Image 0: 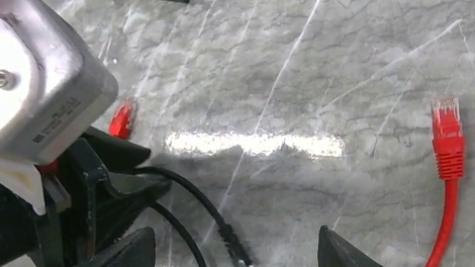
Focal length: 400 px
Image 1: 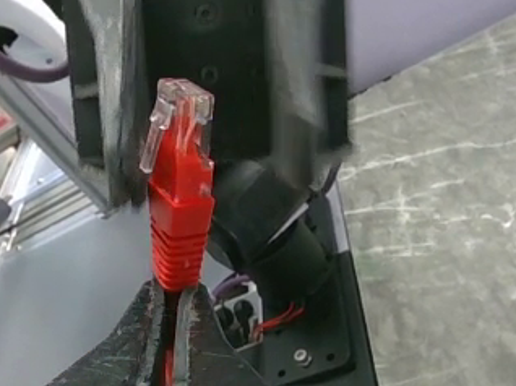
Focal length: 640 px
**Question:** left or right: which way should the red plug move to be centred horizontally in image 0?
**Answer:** Left.

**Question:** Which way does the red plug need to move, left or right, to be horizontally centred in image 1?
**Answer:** Right.

